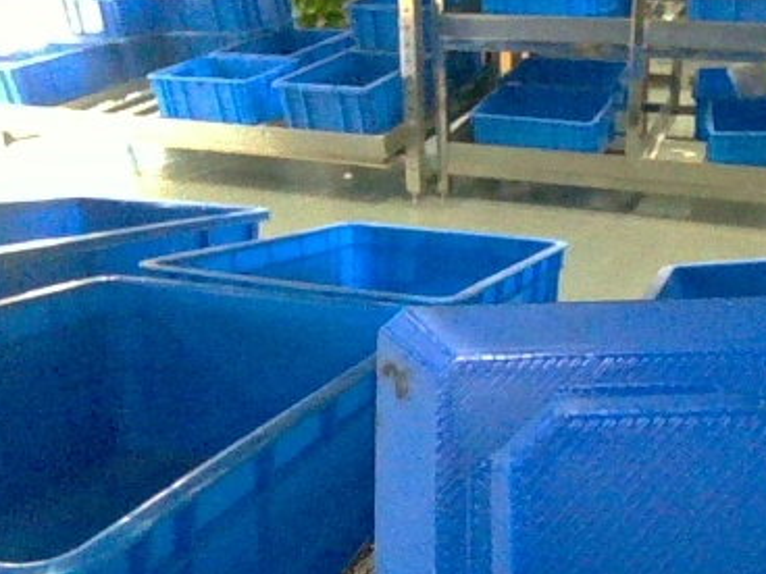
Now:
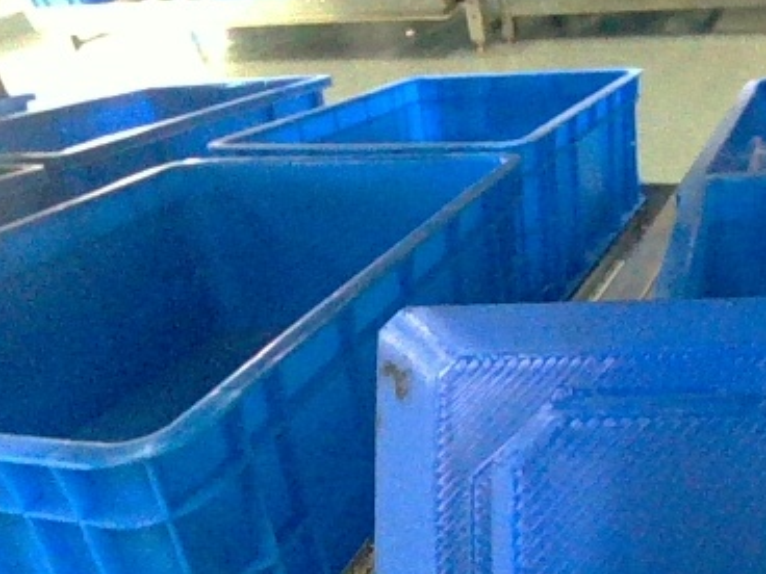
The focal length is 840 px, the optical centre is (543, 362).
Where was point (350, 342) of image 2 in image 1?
[266, 479]
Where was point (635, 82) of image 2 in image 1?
[561, 254]
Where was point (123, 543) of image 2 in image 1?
out of view
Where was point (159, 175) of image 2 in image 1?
[83, 288]
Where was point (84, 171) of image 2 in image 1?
[4, 275]
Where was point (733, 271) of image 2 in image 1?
hidden
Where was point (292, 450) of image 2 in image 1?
out of view
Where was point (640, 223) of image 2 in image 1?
hidden
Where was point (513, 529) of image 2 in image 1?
moved
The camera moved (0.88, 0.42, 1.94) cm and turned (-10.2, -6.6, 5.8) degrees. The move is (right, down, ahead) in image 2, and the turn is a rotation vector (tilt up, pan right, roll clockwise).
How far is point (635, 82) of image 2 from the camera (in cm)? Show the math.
Match in image 1: (561, 254)
Lens distortion: small
With the camera's turn undone = (561, 254) rotated by (10.2, 6.6, -5.8) degrees = (642, 89)
Shift in x = 642 - 635 = 7 px, too small to triangulate
Depth ≈ 100.1 cm
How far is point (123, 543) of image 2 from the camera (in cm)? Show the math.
Match in image 1: out of view, so can't triangulate
Depth ≈ 30.6 cm
